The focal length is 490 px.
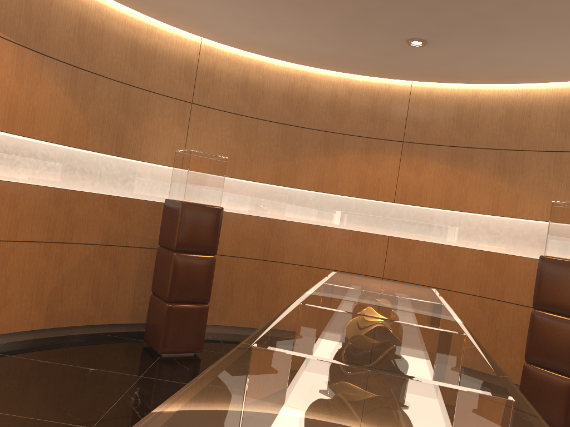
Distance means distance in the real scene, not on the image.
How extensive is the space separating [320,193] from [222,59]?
1950 mm

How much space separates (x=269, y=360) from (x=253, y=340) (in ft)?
0.46

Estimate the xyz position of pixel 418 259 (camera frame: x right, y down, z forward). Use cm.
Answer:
(158, 54, 584)

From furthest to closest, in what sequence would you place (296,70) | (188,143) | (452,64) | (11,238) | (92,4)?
(296,70), (188,143), (452,64), (92,4), (11,238)

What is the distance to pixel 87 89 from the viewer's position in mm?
4744

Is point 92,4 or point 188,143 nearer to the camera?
point 92,4

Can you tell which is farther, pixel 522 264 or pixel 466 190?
pixel 466 190

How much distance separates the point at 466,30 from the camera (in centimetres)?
423

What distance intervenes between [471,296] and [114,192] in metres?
4.06

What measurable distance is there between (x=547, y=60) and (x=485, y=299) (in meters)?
2.55

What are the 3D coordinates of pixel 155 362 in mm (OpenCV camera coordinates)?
(-1188, 1366, 4513)

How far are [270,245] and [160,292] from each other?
63.5 inches

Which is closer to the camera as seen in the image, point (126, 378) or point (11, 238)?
point (126, 378)

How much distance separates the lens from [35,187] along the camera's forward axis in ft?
14.6

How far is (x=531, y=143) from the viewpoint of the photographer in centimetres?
535

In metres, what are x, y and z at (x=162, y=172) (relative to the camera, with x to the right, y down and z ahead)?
(-1.34, -0.45, 5.40)

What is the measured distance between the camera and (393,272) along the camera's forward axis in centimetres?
592

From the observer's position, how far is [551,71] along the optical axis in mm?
4880

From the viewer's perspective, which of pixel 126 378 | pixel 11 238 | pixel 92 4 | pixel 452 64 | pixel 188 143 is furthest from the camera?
pixel 188 143

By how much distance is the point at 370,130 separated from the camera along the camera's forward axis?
6.02 metres

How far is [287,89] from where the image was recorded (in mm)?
5955

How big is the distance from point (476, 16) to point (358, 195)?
8.42ft

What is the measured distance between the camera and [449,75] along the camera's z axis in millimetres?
5451
